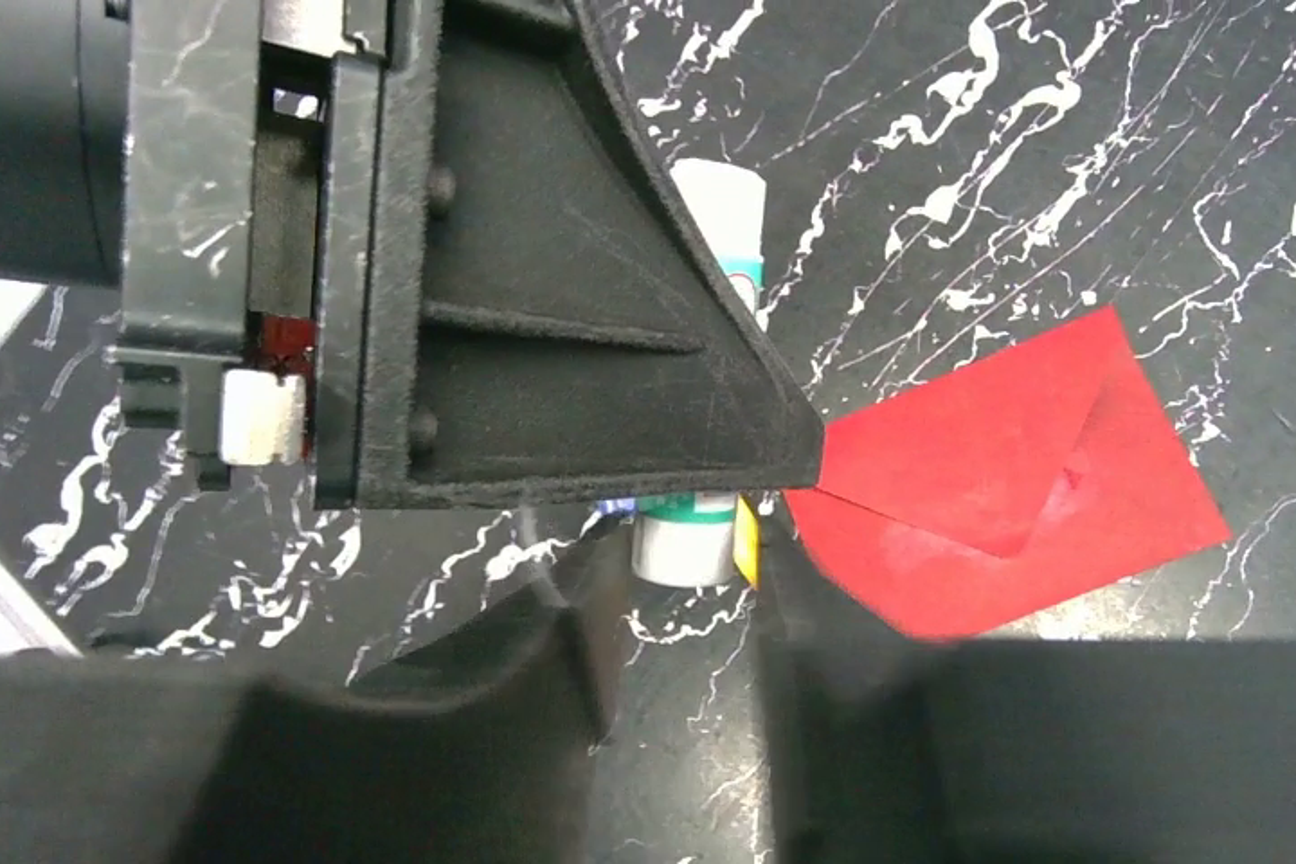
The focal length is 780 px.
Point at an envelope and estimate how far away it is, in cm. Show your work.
Location: (1008, 490)
Opposite edges: (948, 374), (1045, 607)
Span in pixels = √((1045 − 948)² + (607 − 374)²) = 252 px
Actual span ≈ 10.8 cm
Distance = focal length × actual span / span in pixels = 780 × 10.8 / 252 = 33.4 cm
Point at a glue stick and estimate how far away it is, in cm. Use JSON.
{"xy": [679, 557], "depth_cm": 14.0}
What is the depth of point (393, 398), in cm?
8.7
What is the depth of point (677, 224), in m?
0.115
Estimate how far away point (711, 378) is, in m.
0.127
